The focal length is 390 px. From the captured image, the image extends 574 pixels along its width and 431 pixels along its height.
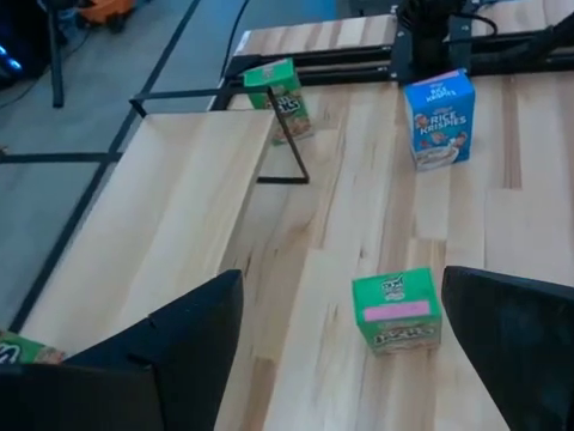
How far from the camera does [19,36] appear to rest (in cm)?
279.4

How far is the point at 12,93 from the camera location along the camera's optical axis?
286.7cm

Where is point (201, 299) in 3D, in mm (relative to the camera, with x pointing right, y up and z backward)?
(-18, -18, -85)

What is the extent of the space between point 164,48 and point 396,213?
256.9cm

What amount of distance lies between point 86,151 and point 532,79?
87.83 inches

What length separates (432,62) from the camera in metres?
0.60

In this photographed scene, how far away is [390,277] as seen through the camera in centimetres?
34.2

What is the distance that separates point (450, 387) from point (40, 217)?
2.19 m

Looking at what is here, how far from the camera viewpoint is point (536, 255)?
43.0 centimetres

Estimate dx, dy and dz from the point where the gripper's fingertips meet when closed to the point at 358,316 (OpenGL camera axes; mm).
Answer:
(46, -67, -223)

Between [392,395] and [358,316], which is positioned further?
[392,395]

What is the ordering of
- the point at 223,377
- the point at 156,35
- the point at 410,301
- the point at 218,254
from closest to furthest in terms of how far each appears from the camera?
the point at 223,377
the point at 410,301
the point at 218,254
the point at 156,35

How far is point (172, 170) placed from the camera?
0.47m

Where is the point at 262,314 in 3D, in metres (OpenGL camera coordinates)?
(-0.031, -0.126, -0.495)

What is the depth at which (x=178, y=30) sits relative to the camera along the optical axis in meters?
2.70

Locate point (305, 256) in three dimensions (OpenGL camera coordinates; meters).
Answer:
(0.026, -0.056, -0.521)

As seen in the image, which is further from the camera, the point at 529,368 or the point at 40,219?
the point at 40,219

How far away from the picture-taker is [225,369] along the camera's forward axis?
90 mm

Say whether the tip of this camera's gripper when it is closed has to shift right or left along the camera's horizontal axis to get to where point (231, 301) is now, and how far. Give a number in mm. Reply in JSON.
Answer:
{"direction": "left", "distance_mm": 29}

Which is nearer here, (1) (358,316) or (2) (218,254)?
(1) (358,316)

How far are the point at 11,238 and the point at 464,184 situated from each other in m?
2.21

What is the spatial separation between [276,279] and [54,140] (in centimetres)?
238.4

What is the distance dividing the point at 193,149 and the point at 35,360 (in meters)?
0.27

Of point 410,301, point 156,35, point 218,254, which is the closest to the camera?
point 410,301

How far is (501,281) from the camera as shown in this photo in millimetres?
81

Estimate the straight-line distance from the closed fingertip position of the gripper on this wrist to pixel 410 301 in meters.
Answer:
0.24

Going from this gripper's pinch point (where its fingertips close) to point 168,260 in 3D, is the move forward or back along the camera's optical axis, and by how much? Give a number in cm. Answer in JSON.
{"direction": "forward", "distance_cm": 28.6}
